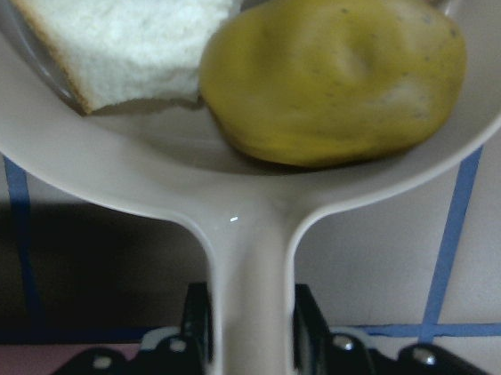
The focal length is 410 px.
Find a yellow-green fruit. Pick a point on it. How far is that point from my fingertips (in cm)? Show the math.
Where the fingertips would meet: at (248, 310), depth ~ 16.0 cm
Yellow-green fruit: at (339, 72), depth ~ 14.8 cm
Ahead = object depth - fingertip depth = 14.8 - 16.0 = -1.2 cm
Right of the fingertips ~ 3.2 cm
Down from the fingertips ~ -9.0 cm
Total distance = sqrt(ahead**2 + right**2 + down**2) = sqrt((-1.2)**2 + 3.2**2 + (-9.0)**2) = 9.6 cm
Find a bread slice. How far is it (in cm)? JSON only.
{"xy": [125, 19], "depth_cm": 18.6}
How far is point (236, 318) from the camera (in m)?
0.14
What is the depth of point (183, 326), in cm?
12.7
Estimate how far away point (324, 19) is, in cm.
15.2
